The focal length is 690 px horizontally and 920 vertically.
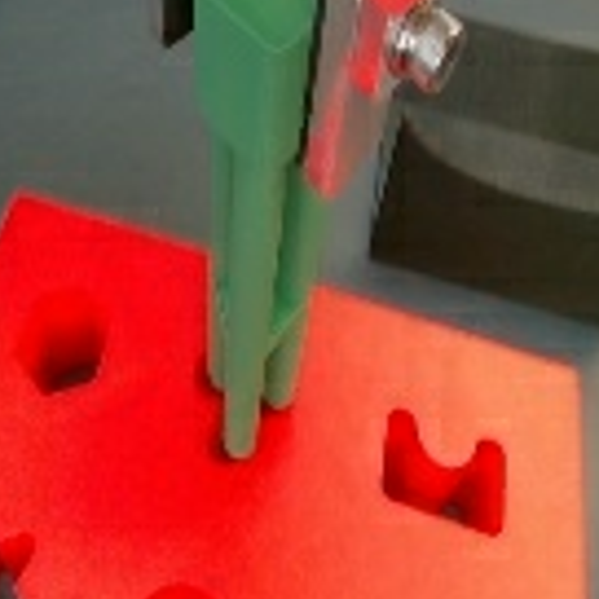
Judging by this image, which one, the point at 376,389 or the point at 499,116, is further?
the point at 499,116

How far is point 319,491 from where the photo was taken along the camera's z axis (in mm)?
241

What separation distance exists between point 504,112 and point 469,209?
3.30 inches

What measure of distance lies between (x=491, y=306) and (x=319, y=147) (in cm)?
23.0

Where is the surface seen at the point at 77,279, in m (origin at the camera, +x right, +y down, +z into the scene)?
(-0.086, -0.006, 0.261)

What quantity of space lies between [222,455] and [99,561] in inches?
1.93

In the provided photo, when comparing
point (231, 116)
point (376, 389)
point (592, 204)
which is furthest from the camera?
point (592, 204)

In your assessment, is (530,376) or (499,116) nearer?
(530,376)

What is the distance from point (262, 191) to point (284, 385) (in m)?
0.097

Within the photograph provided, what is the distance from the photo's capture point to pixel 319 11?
0.365 ft

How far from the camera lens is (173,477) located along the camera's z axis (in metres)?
0.236

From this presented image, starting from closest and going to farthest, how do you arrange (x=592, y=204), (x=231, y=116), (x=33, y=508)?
(x=231, y=116) < (x=33, y=508) < (x=592, y=204)

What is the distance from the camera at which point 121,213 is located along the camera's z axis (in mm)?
335

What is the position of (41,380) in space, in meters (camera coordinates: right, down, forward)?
(-0.105, 0.025, 0.274)

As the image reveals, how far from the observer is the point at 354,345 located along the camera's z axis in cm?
26.4

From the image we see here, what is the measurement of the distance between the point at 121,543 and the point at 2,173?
180 millimetres

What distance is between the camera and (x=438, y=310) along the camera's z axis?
13.17 inches

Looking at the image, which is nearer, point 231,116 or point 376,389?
point 231,116

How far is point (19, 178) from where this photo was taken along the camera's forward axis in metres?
0.336

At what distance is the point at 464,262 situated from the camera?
33.0 cm

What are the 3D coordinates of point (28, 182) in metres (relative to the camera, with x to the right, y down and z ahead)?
(-0.137, -0.044, 0.335)

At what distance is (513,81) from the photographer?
36.4 centimetres

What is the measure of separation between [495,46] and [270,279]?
24.5cm
